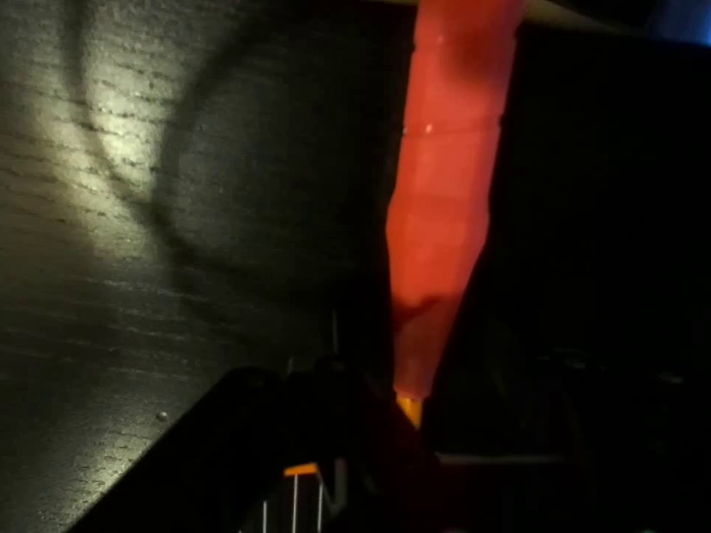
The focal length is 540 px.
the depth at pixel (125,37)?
About 14.5 centimeters from the camera.
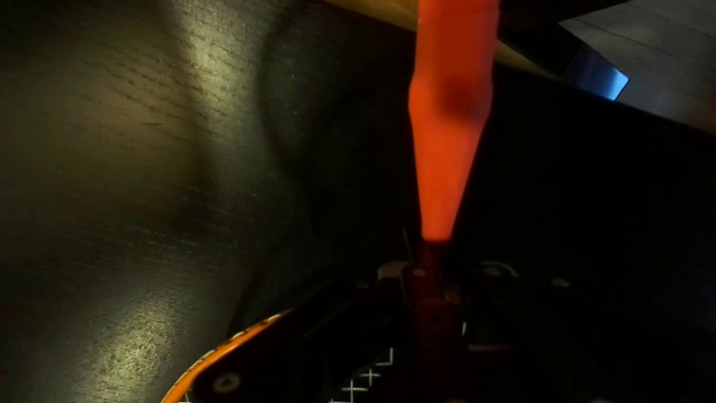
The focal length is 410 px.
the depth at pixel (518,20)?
About 66.4 centimeters from the camera.
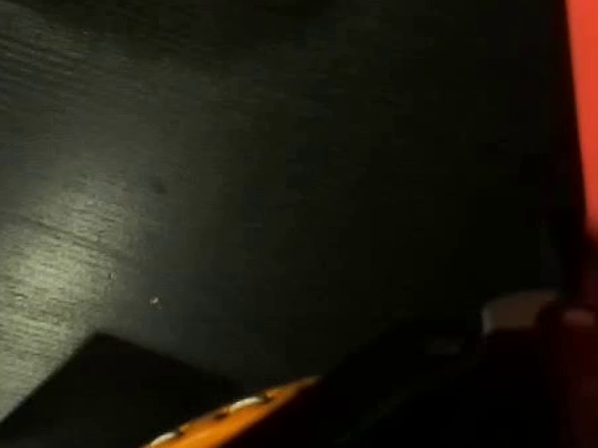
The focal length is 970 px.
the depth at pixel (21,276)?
About 50.7 centimeters from the camera.
